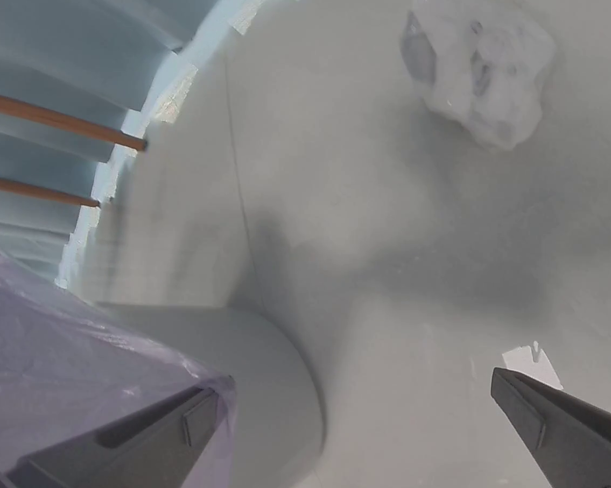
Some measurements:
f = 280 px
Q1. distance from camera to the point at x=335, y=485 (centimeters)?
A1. 19.6 cm

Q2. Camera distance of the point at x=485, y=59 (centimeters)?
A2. 11.5 cm

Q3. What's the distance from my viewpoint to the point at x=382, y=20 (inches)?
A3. 8.7 in

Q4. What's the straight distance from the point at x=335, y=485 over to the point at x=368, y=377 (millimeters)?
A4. 113 mm

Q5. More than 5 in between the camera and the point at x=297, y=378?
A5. yes

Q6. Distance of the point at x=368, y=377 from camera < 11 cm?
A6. no

